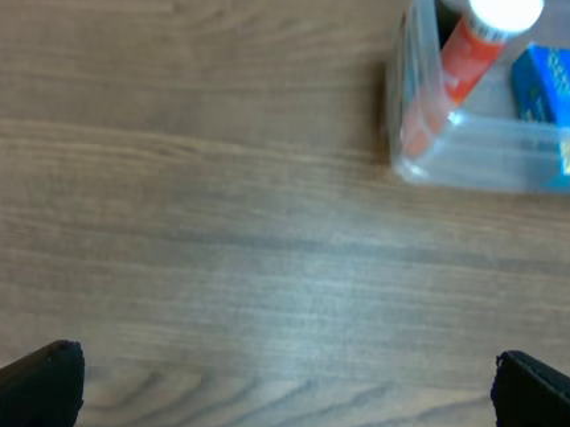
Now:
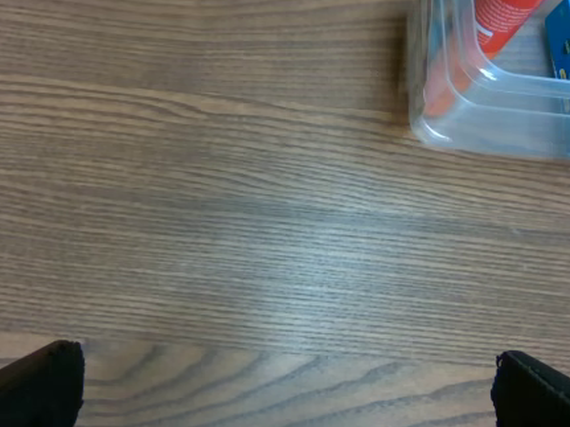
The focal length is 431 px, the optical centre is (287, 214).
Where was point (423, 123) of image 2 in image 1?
[403, 161]
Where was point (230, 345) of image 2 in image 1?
[225, 371]
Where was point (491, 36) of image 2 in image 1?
[456, 85]
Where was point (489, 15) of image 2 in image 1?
[454, 67]
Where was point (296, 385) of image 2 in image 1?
[289, 409]
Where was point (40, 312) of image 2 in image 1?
[45, 342]
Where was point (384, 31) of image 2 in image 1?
[365, 78]
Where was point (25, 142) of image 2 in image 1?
[35, 181]
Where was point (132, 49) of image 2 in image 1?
[136, 97]
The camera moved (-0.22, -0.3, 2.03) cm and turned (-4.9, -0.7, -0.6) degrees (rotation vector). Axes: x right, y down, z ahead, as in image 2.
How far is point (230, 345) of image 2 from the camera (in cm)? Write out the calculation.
Same point in image 1: (225, 371)
Lens distortion: small
With the camera's turn undone = (225, 371) rotated by (4.9, 0.7, 0.6) degrees = (231, 330)
Parallax in y = 330 - 345 = -15 px
Pixels from centre = 330 - 214 = 116 px
Depth = (focal length * move down - pixels from centre * move ahead) / parallax = (431 * (-0.3) - 116 * 2.03) / (-15) = (-129.3 - 235.48) / (-15) = -364.78 / (-15) = 24.3 cm
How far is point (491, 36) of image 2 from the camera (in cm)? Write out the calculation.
Same point in image 1: (456, 85)
Lens distortion: small
With the camera's turn undone = (456, 85) rotated by (4.9, 0.7, 0.6) degrees = (469, 45)
Parallax in x = 469 - 491 = -22 px
Pixels from centre = 469 - 287 = 182 px
Depth = (focal length * move right - pixels from centre * move ahead) / parallax = (431 * (-0.22) - 182 * 2.03) / (-22) = (-94.82 - 369.46) / (-22) = -464.28 / (-22) = 21.1 cm
